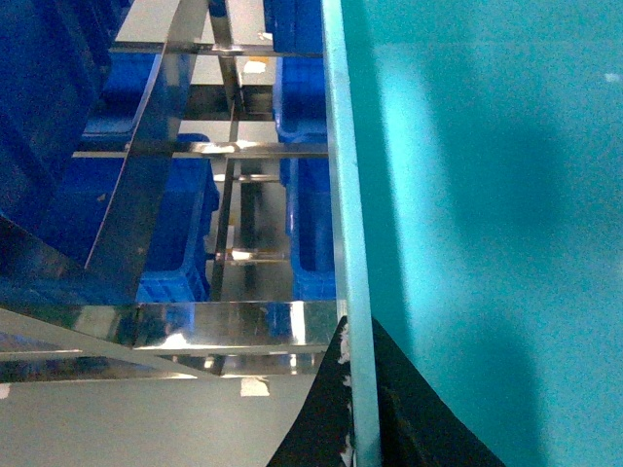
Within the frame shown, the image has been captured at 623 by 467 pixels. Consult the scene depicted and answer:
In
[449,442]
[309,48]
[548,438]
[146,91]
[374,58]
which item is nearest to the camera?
[449,442]

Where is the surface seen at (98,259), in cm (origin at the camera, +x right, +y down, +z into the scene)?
(-15.8, 1.2, 28.0)

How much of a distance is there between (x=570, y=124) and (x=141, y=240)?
0.335 meters

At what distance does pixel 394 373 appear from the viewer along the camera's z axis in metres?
0.074

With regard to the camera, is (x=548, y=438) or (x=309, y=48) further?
(x=309, y=48)

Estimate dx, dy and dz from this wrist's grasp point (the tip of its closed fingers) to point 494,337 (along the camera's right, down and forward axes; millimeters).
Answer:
(63, 17, 61)

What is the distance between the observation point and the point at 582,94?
0.191m

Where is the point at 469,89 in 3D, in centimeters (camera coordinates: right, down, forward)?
(7.3, -7.5, 19.0)

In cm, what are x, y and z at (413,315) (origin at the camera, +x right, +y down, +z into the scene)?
(3.8, 3.0, 16.0)

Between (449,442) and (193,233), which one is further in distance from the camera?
(193,233)

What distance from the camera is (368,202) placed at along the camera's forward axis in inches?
6.79

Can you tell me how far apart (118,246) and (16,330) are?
0.118 m

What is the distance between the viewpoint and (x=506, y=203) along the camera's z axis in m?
0.177

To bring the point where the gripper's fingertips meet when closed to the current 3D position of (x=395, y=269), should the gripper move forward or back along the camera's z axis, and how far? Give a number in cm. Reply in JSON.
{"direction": "forward", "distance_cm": 6.5}

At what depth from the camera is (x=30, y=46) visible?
332 mm

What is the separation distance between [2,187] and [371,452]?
0.351 metres

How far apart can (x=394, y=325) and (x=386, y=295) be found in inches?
0.49

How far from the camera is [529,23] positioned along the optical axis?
0.615 ft

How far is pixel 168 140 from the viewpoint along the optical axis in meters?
0.452

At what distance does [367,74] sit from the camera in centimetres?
18.9

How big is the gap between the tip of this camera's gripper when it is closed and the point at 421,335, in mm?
68

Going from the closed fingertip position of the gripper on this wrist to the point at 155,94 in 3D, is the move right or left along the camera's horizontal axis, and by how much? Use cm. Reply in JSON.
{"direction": "left", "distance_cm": 18.0}

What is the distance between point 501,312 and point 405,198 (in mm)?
63

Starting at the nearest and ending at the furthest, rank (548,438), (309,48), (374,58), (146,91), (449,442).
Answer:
1. (449,442)
2. (548,438)
3. (374,58)
4. (146,91)
5. (309,48)

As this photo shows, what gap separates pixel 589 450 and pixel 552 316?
0.167ft

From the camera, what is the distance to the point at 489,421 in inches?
5.94

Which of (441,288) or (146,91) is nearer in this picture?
(441,288)
